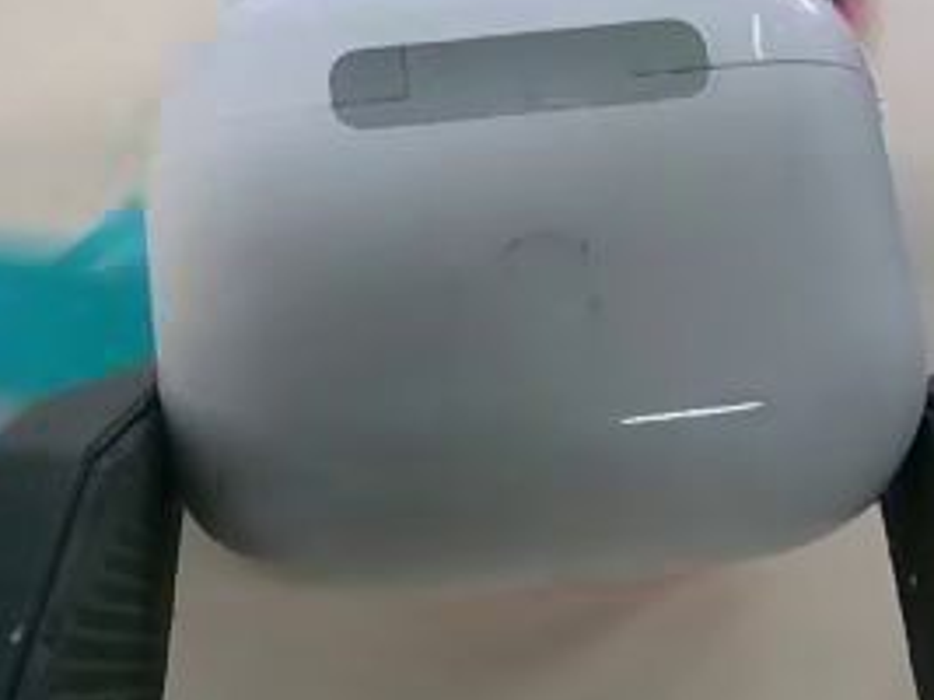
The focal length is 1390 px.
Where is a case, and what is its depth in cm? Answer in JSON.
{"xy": [529, 232], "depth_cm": 8.7}
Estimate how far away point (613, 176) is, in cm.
8.8
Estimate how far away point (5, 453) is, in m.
0.082
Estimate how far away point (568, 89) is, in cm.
8.8
